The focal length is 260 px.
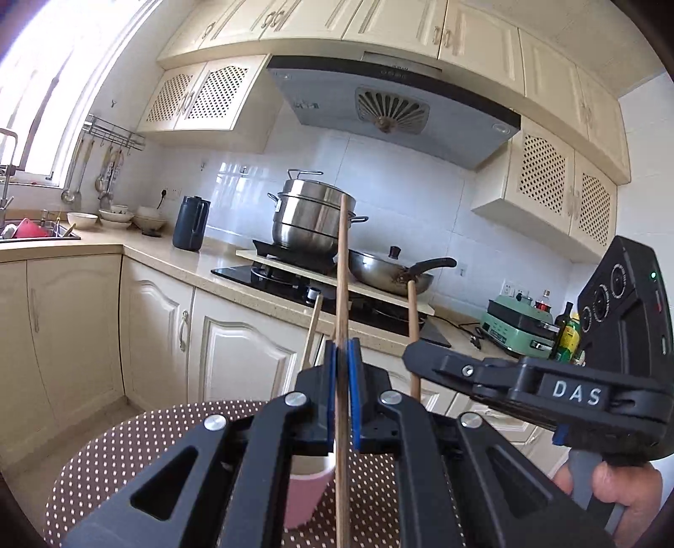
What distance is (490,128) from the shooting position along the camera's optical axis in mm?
643

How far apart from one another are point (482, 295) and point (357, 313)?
2.321 ft

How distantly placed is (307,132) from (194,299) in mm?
948

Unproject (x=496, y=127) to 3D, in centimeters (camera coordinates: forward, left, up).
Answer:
(61.4, -51.1, 50.2)

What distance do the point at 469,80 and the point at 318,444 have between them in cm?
111.7

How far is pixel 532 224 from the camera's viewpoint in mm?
851

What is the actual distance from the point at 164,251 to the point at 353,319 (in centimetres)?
70.9

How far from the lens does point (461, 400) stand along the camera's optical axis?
60.7 centimetres

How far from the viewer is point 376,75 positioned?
1.967 feet

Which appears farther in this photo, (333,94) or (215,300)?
(333,94)

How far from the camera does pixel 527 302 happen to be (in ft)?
2.666

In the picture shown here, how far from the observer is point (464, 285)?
110.4cm

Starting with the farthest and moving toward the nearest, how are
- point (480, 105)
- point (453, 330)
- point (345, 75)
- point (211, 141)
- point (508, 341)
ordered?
point (211, 141), point (453, 330), point (508, 341), point (345, 75), point (480, 105)

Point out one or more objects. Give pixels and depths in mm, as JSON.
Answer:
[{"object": "pink cup", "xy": [308, 489], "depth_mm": 157}]

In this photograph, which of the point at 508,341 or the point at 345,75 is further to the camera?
the point at 508,341

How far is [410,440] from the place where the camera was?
0.062 metres

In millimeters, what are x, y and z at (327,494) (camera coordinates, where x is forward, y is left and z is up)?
(228, 14, -248)

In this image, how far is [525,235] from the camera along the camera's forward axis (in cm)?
104.1
